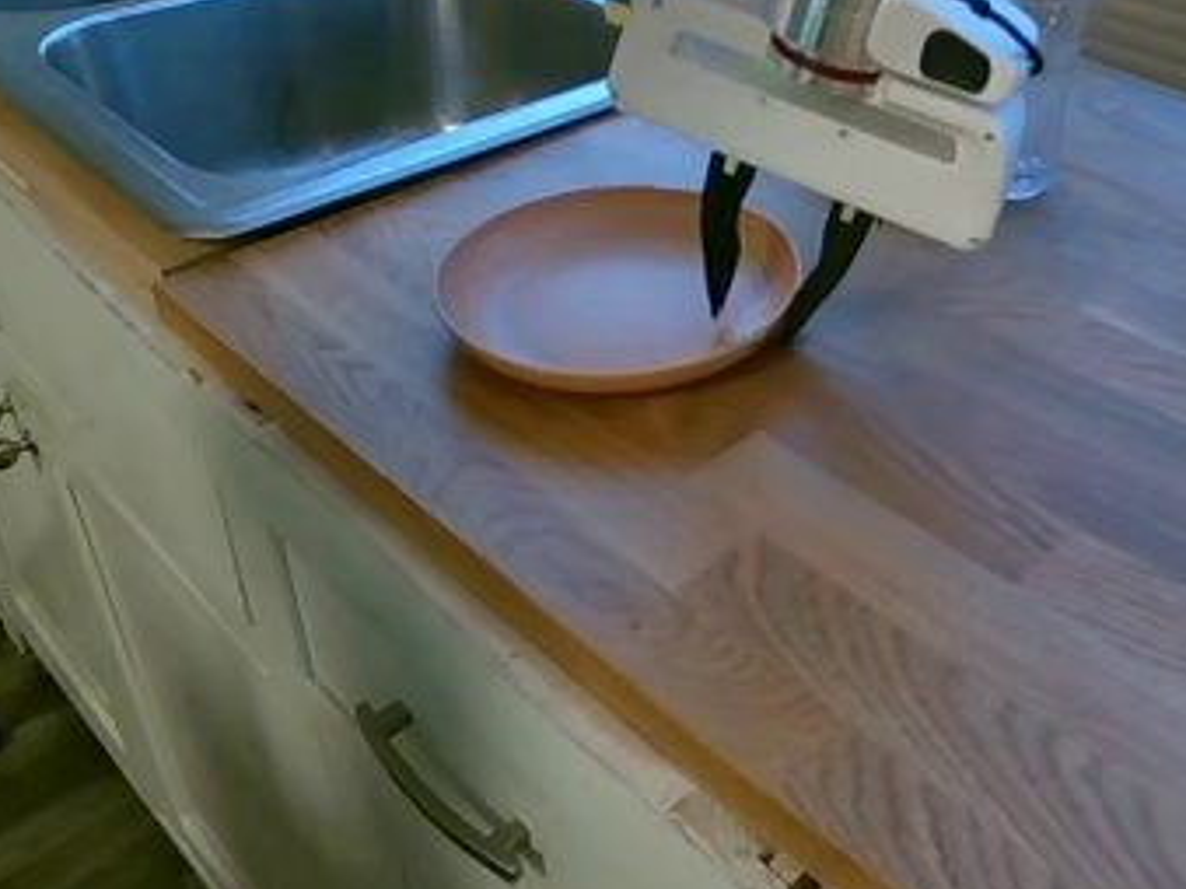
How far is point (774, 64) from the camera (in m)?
0.626
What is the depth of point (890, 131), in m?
0.621
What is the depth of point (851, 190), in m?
0.639
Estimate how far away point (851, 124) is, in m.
0.624
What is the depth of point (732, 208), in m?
0.674
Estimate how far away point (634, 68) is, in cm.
64.9
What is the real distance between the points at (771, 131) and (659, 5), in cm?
7.7
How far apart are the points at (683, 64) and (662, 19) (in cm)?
2.3
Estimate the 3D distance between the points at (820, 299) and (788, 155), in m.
0.079
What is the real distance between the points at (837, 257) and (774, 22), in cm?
12.8
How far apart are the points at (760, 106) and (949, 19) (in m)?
0.103
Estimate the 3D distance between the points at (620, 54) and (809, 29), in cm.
11.0
